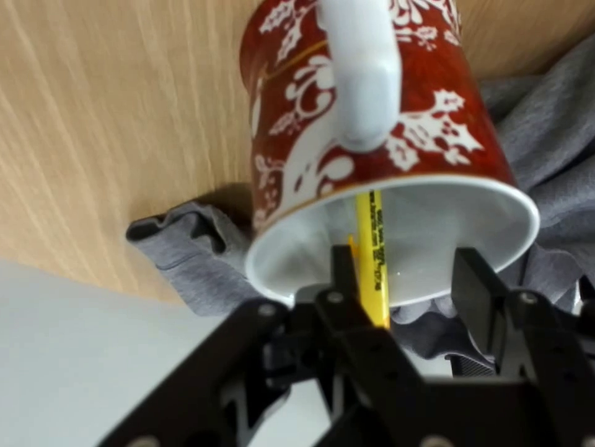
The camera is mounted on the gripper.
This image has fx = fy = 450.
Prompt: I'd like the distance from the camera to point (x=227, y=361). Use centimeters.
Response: about 9.9 centimeters

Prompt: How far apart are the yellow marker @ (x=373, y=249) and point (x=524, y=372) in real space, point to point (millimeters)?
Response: about 66 millimeters

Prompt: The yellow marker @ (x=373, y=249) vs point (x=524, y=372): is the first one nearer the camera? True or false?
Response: false

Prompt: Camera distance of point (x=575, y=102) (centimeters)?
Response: about 17.4 centimeters

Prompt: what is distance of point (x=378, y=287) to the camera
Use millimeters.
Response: about 154 millimeters

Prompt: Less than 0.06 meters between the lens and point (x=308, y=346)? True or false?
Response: false

